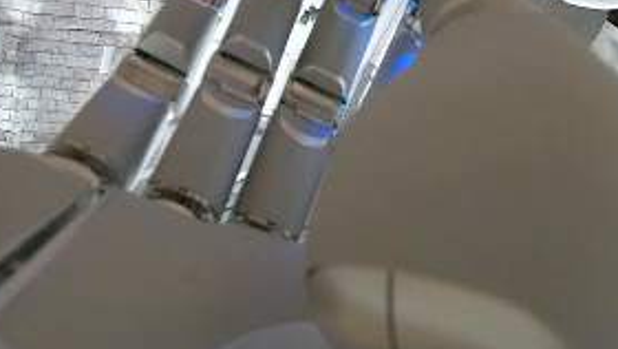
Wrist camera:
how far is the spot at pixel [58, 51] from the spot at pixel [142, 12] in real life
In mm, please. About 117 millimeters.
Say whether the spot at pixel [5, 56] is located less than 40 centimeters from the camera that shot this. no
